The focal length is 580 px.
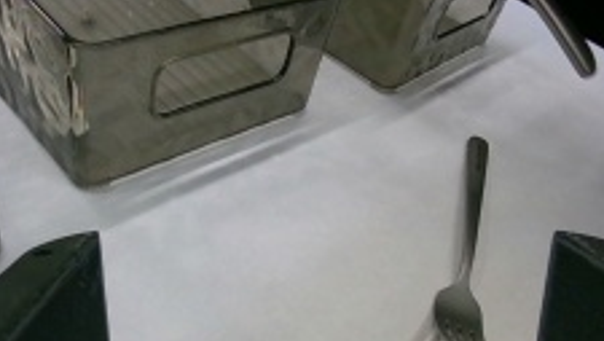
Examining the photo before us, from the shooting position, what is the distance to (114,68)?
23.1 centimetres

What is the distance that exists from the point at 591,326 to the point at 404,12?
1.000 ft

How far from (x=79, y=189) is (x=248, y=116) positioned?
0.318ft

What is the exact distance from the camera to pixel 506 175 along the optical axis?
359mm

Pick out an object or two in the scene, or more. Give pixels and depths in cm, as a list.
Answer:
- fork (465, 251): 29.7 cm

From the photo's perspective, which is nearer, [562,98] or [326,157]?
[326,157]

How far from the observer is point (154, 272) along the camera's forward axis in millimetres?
241

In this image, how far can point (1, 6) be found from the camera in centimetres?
25.5

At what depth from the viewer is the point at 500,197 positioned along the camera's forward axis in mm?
341

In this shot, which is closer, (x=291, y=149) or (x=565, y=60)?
(x=291, y=149)

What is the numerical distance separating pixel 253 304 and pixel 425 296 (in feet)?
0.272

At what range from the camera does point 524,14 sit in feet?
1.822

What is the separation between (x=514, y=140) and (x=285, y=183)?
173 mm

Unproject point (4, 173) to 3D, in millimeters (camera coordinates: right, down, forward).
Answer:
(-136, 1, 261)

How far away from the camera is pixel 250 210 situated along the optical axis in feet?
0.931

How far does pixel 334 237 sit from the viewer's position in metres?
0.284

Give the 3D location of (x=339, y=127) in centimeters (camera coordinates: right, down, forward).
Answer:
(2.2, -2.5, 35.3)
